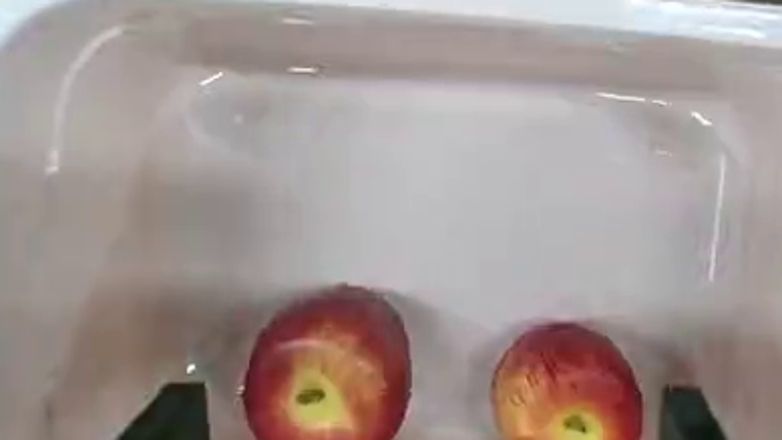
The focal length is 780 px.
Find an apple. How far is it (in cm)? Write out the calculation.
Position in the image: (326, 376)
Opposite edges: (252, 355), (407, 399)
Size in pixels = √((407 − 252)² + (399 − 355)²) = 161 px
Real size ≈ 6.9 cm
Depth = focal length × real size / size in pixels = 780 × 6.9 / 161 = 33.4 cm
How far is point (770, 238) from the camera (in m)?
0.364
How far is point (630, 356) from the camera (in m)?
0.393
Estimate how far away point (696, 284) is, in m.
0.390
